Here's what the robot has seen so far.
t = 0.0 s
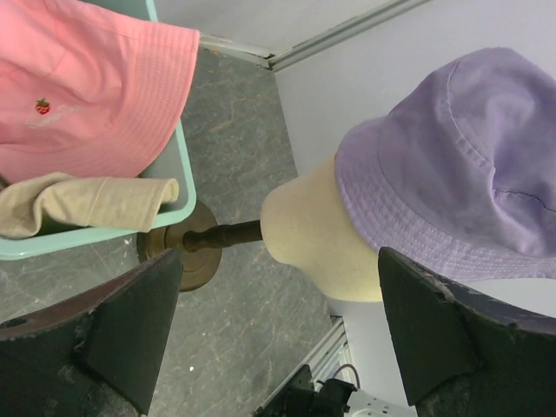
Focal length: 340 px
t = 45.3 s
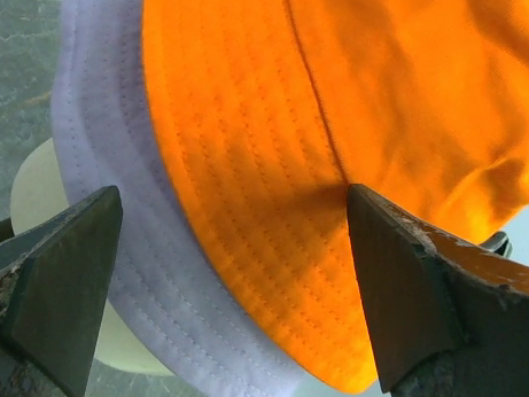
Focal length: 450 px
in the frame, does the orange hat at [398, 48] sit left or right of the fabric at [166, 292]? Right.
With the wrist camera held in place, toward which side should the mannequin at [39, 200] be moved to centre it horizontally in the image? Right.
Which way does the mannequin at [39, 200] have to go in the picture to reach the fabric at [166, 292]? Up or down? Down.
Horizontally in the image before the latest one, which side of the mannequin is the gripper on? Left.
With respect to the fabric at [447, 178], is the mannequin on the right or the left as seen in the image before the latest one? Left.
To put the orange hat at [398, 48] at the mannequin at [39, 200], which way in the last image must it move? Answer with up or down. Down.
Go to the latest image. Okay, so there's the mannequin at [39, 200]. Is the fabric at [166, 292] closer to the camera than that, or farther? Closer.
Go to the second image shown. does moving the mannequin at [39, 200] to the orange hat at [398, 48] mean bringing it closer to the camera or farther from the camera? Closer.
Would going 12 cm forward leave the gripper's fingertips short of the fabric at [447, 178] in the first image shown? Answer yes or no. No.
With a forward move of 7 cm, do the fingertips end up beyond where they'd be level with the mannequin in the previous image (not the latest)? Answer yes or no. No.
